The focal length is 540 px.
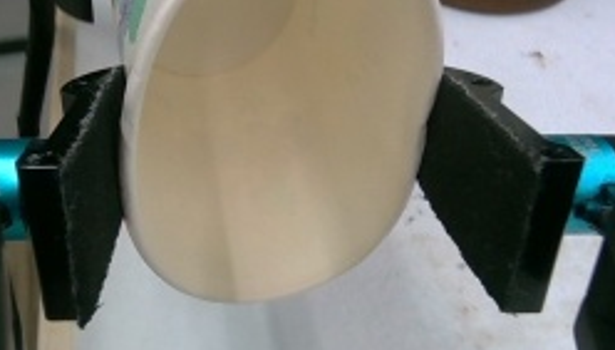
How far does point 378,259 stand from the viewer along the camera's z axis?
0.23m

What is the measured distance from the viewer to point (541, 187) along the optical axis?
3.16 inches

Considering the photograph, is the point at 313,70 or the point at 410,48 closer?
the point at 410,48

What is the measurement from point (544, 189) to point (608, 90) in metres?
0.25

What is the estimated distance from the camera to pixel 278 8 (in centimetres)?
14.5

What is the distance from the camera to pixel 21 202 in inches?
2.77

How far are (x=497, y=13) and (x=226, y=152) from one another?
0.27 meters

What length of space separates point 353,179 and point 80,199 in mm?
64

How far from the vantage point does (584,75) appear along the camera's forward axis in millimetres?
306

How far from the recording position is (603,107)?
288 millimetres

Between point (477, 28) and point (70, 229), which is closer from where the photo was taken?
point (70, 229)

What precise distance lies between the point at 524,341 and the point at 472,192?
0.13 m

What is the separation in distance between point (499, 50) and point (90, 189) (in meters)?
0.29

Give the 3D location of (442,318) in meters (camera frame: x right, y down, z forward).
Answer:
(0.048, 0.052, 0.209)

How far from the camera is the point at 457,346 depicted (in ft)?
0.66

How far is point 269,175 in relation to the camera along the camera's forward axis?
0.427 feet

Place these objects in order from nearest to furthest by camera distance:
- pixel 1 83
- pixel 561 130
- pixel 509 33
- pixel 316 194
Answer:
pixel 316 194, pixel 561 130, pixel 509 33, pixel 1 83

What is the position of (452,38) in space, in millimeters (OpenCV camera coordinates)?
(84, -81, 328)

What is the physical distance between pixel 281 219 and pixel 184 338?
10.3 centimetres

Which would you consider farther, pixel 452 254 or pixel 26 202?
pixel 452 254

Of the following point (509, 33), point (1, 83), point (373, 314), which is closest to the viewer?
point (373, 314)

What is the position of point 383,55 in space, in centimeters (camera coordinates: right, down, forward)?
(1.5, -2.5, 11.3)

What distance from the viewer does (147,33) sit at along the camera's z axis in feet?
0.26
